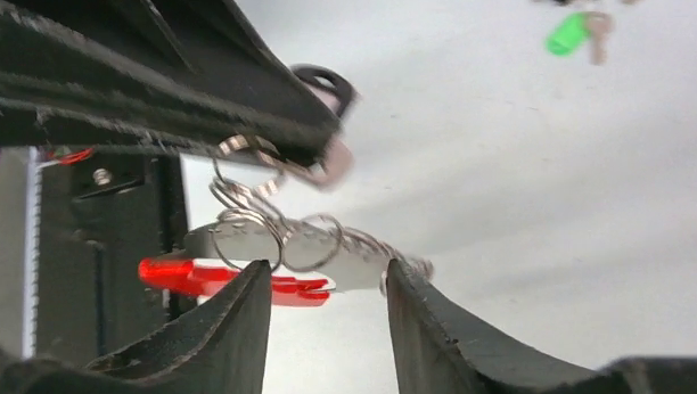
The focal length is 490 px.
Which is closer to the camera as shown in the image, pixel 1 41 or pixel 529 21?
pixel 1 41

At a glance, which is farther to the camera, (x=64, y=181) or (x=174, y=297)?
(x=64, y=181)

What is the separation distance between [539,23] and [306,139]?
39.8 centimetres

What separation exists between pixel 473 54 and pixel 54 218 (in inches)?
15.98

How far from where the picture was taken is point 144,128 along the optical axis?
0.115m

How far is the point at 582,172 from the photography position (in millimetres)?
389

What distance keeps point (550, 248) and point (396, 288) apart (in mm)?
278

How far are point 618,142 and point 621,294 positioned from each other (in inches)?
4.79

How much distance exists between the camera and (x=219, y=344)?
8.1 centimetres

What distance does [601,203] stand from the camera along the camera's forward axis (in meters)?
0.378

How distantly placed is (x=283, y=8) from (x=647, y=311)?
0.414 meters

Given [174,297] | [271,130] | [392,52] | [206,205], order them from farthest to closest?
[392,52] > [206,205] > [174,297] > [271,130]

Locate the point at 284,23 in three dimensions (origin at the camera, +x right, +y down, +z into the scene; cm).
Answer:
(-6.5, -17.2, 48.9)

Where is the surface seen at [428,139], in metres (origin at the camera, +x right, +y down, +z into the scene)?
(0.067, -0.048, 0.418)

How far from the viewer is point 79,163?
44.7cm

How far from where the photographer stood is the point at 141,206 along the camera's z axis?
42.5cm

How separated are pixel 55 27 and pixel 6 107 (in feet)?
0.081

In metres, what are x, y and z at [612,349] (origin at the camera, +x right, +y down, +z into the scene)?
(0.181, 0.105, 0.337)

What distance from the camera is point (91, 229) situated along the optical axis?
0.423 metres

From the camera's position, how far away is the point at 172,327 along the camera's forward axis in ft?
0.298

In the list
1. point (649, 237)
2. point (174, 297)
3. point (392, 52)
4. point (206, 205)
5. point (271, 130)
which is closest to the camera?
point (271, 130)

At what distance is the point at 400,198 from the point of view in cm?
40.1

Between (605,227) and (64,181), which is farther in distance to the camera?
(64,181)
